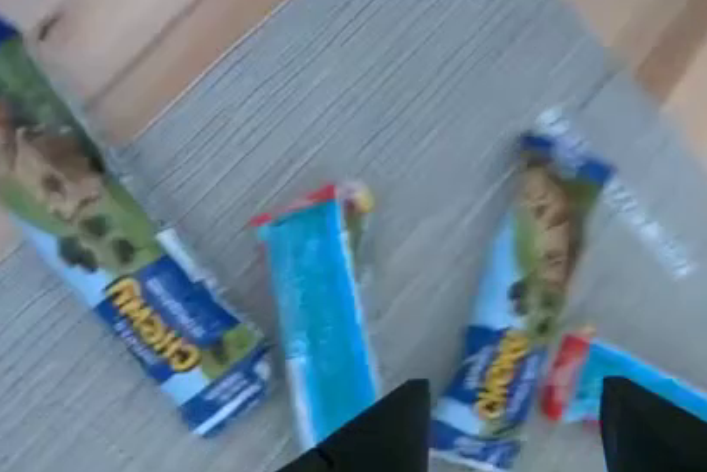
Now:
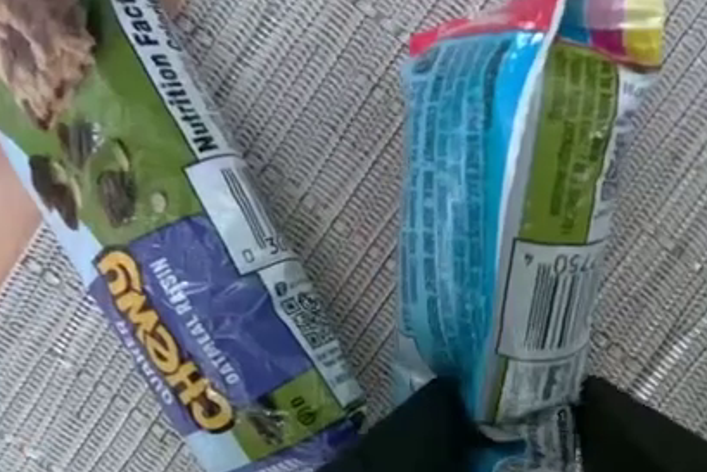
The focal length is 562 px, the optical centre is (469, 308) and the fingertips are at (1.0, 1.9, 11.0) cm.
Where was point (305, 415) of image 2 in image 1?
[241, 346]
